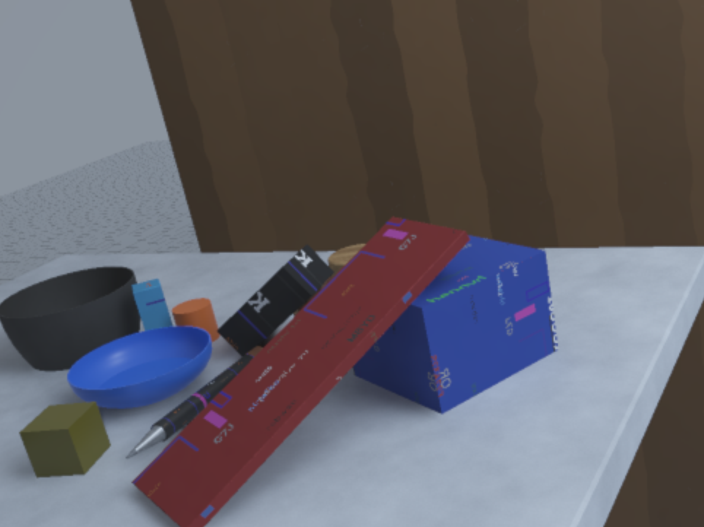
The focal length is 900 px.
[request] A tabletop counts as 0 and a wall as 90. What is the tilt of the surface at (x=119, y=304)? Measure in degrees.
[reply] Approx. 86 degrees.
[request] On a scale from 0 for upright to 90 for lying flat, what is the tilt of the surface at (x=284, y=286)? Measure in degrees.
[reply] Approx. 0 degrees.
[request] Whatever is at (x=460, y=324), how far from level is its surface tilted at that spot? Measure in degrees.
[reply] Approx. 90 degrees.
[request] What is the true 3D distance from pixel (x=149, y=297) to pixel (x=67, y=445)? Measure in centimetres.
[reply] Approx. 18.2 cm.
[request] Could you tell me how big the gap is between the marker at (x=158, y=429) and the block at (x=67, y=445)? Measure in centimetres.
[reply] Approx. 2.6 cm.
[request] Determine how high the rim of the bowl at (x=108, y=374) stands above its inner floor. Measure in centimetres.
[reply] Approx. 2.0 cm.
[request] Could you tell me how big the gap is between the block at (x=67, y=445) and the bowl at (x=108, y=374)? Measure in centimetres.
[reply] Approx. 2.6 cm.
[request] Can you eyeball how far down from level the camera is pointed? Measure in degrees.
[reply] Approx. 18 degrees.
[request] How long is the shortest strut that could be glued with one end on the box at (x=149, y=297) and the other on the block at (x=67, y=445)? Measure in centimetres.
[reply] Approx. 14.0 cm.
